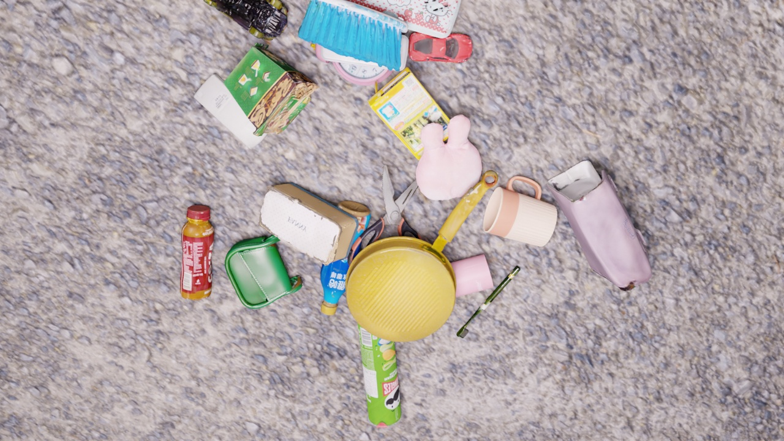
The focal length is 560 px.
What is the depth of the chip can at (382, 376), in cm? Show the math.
Edges: (374, 335), (383, 427)
Physical span parallel to the image plane ~ 18.1 cm
Apparent span = sqrt((383 - 374)**2 + (427 - 335)**2) = 92 px
Distance from the camera = focal length * physical span / apparent span = 560 * 18.1 / 92 = 110.2 cm
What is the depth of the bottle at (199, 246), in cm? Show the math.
Edges: (198, 204), (195, 300)
Physical span parallel to the image plane ~ 17.7 cm
Apparent span = sqrt((198 - 195)**2 + (300 - 204)**2) = 96 px
Distance from the camera = focal length * physical span / apparent span = 560 * 17.7 / 96 = 103.2 cm
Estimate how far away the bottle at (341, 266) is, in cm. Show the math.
Edges: (357, 202), (327, 315)
Physical span parallel to the image plane ~ 21.6 cm
Apparent span = sqrt((357 - 327)**2 + (315 - 202)**2) = 117 px
Distance from the camera = focal length * physical span / apparent span = 560 * 21.6 / 117 = 103.4 cm
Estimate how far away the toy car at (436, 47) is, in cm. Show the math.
Edges: (408, 47), (472, 48)
Physical span parallel to the image plane ~ 10.6 cm
Apparent span = sqrt((472 - 408)**2 + (48 - 47)**2) = 64 px
Distance from the camera = focal length * physical span / apparent span = 560 * 10.6 / 64 = 92.8 cm
